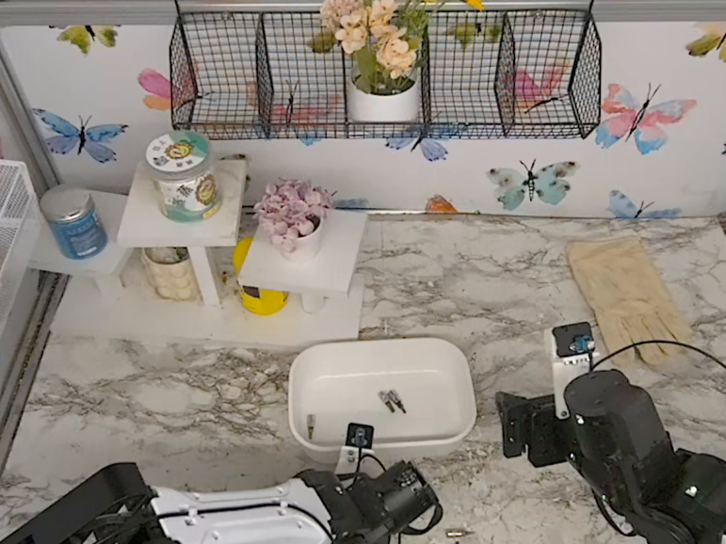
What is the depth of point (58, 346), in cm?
107.1
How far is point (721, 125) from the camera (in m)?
1.130
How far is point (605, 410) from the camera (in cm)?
58.7
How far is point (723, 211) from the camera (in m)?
1.264
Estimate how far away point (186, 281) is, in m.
1.067
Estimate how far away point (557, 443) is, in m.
0.711
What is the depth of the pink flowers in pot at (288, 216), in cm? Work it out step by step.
Physical size: about 8.8 cm
Edge pixels: (255, 205), (322, 226)
Size in the image = sqrt((322 - 255)^2 + (226 - 205)^2) = 70 px
Focal length: about 710 px
Distance = focal length * physical size / size in the image = 710 * 8.8 / 70 = 89.3 cm
